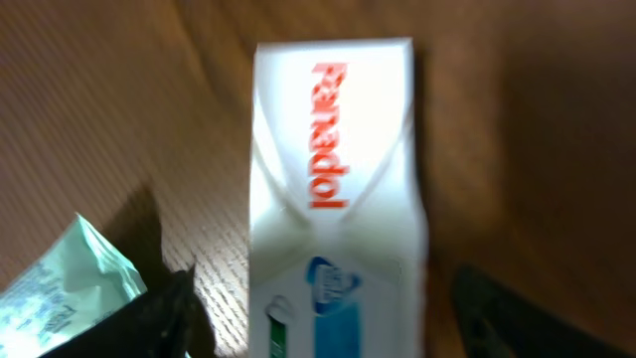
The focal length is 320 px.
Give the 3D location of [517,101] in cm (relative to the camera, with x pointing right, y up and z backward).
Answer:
(7.7, 2.9, -12.1)

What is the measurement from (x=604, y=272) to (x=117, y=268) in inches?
6.91

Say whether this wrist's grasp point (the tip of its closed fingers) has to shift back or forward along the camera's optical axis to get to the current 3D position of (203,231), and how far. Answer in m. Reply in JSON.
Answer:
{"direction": "forward", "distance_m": 0.036}

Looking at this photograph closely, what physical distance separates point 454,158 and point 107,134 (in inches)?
5.66

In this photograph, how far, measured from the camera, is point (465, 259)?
119 mm

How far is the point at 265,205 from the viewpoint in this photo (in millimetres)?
105

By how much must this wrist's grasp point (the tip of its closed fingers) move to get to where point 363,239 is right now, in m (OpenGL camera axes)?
(0.016, 0.015, -0.010)

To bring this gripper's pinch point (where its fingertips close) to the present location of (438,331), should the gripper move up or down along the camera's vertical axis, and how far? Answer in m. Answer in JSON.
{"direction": "down", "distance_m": 0.022}

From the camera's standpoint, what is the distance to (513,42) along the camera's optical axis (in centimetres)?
12.3

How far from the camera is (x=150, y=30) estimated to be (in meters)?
0.14

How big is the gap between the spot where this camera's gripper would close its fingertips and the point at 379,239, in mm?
28

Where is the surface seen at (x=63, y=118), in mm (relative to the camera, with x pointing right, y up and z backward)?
(-111, 26, -141)

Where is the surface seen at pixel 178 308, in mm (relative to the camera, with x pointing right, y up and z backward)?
(-37, -35, -86)

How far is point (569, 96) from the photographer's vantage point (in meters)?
0.12

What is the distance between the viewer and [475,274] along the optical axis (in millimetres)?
84

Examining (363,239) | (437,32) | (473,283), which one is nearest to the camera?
(473,283)

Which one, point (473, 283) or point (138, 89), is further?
point (138, 89)

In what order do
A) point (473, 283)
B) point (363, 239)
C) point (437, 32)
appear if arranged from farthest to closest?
point (437, 32) > point (363, 239) > point (473, 283)

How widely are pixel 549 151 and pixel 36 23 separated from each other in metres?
0.22

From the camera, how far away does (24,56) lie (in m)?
0.14

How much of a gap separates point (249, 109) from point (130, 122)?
5.3cm

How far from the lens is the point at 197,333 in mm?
127

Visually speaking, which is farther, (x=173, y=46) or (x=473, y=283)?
(x=173, y=46)

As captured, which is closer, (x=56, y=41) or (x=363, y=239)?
(x=363, y=239)

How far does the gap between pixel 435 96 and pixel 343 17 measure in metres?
0.05

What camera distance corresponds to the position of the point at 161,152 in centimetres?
13.5
